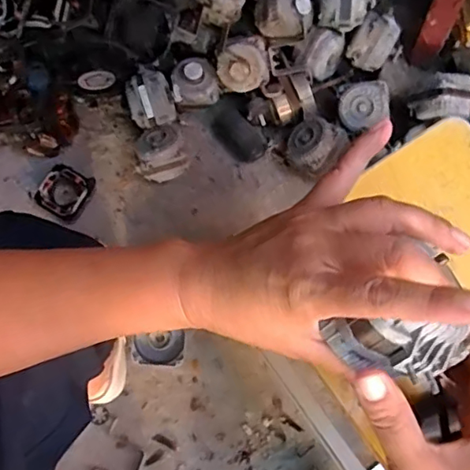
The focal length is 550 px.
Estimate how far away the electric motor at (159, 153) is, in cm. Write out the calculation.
Opposite edges: (162, 126), (162, 183)
Physical size ≈ 9.6 cm
Apparent size = 183 - 126 = 57 px
Distance from the camera = focal length × physical size / apparent size = 550 × 9.6 / 57 = 92.6 cm
